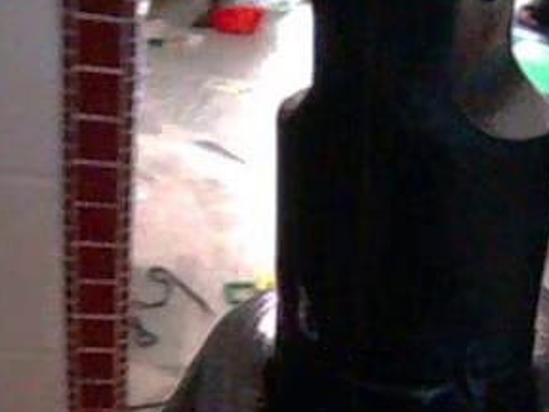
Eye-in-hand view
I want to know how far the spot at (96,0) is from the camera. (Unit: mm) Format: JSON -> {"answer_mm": 734}
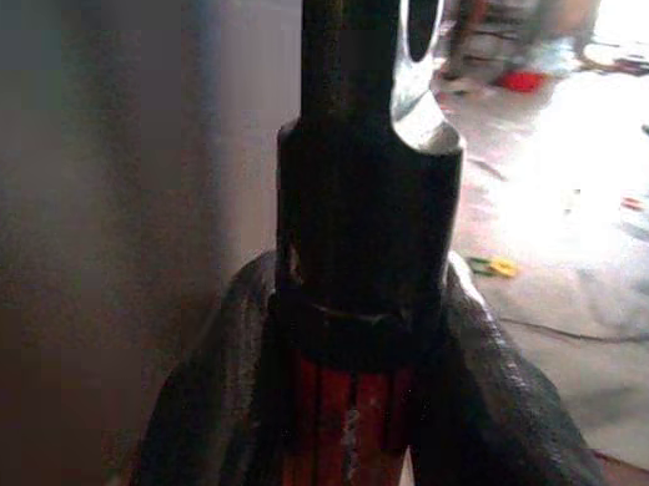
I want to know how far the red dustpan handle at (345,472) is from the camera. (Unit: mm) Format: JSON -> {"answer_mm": 78}
